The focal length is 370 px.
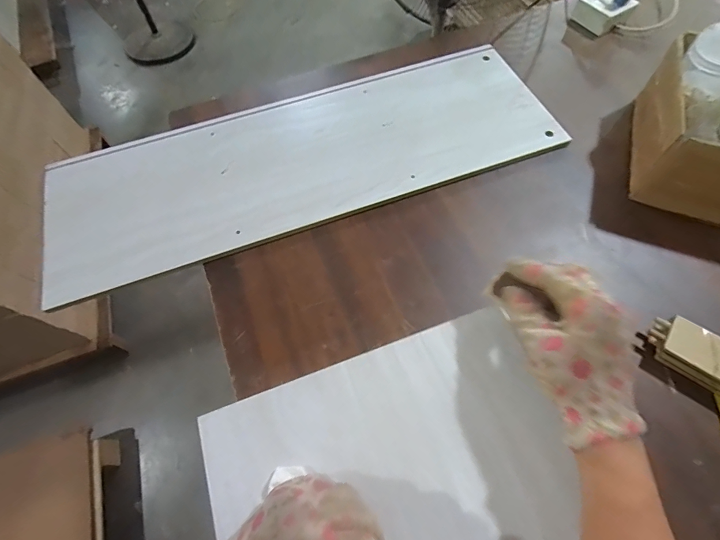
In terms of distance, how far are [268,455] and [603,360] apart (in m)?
0.25

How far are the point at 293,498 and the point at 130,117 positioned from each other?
2.24 metres

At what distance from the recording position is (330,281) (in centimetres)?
52.3

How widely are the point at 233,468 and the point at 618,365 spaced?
289mm

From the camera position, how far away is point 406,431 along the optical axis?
0.975 feet

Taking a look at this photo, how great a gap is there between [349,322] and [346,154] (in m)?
0.28

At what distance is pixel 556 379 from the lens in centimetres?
25.0

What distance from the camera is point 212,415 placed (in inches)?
12.10

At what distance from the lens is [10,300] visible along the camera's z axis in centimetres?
91.6

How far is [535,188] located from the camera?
58.1 centimetres

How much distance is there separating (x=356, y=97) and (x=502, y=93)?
264 mm

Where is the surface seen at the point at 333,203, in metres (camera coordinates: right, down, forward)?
(-0.042, -0.103, 0.572)

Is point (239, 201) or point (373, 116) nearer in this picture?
point (239, 201)

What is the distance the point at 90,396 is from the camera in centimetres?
125.9

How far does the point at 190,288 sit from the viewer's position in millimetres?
1364

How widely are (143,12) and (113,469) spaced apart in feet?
6.57

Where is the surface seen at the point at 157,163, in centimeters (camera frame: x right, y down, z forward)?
(-33.9, -17.8, 61.4)

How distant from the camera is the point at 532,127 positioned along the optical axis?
0.63 m

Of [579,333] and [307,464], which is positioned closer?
[579,333]

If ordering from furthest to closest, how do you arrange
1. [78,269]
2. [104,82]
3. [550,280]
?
1. [104,82]
2. [78,269]
3. [550,280]

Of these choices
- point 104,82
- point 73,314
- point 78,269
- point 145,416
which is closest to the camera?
point 78,269

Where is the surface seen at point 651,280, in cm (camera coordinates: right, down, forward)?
(40.4, 1.5, 50.9)

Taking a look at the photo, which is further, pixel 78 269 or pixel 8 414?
pixel 8 414
